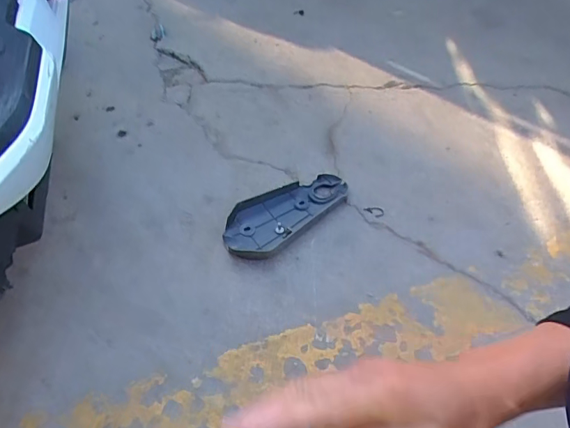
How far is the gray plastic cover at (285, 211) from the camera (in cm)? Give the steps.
Edge pixels: (223, 241), (347, 195)
Actual size ≈ 24.2 cm
Size in the image = √((347 − 223)² + (241 − 195)²) = 132 px
Focal length ≈ 450 px
Distance = focal length × actual size ÷ size in the image = 450 × 24.2 ÷ 132 = 82.5 cm
